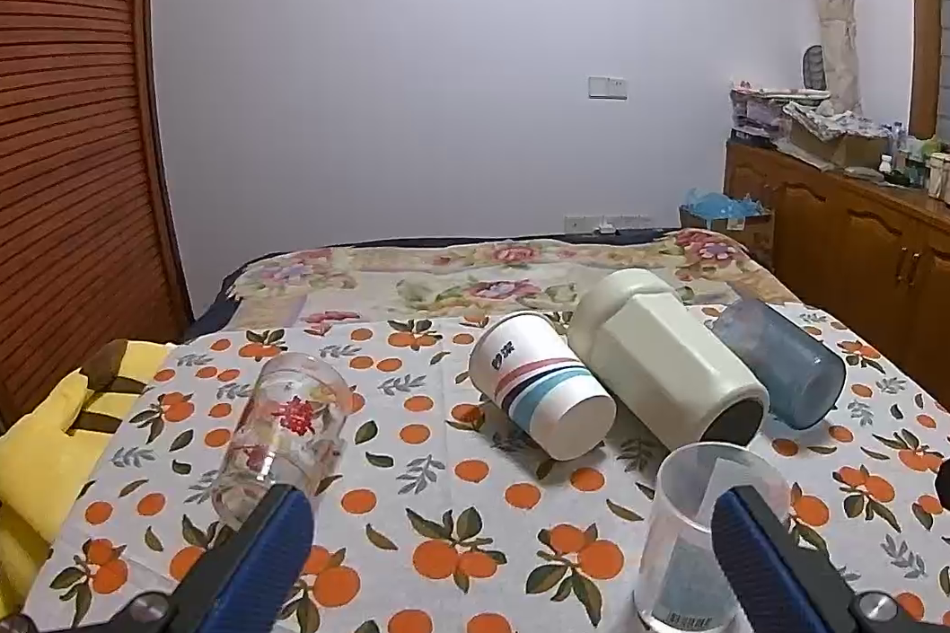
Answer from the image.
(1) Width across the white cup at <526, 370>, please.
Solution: Around 5.6 centimetres, I'd say.
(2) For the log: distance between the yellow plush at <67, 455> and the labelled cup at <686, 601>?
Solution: My estimate is 56.3 centimetres.
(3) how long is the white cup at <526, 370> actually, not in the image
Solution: Approximately 10.2 centimetres.
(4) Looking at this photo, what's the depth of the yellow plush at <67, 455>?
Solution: 41.3 centimetres from the camera.
